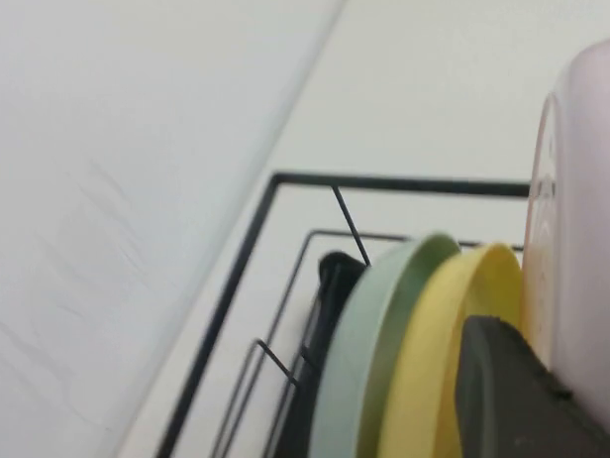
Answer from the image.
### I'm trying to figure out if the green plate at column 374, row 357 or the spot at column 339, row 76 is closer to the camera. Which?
The green plate at column 374, row 357.

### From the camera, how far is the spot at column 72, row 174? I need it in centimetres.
39.0 centimetres.

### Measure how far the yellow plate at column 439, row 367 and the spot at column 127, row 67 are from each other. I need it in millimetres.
325 millimetres.

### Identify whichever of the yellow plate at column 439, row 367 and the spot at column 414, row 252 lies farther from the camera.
The spot at column 414, row 252.

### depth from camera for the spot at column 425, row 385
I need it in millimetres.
190 millimetres.

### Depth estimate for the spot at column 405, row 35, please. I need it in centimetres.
62.6 centimetres.

